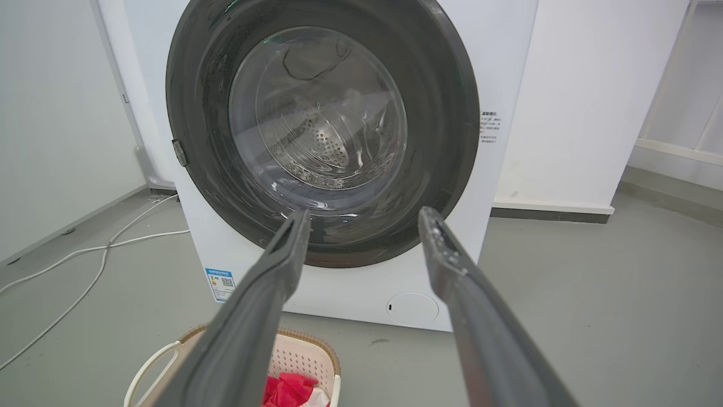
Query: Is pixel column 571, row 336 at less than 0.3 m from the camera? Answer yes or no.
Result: no
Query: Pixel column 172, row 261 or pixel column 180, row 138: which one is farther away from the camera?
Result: pixel column 172, row 261
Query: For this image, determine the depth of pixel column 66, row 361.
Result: approximately 0.602 m
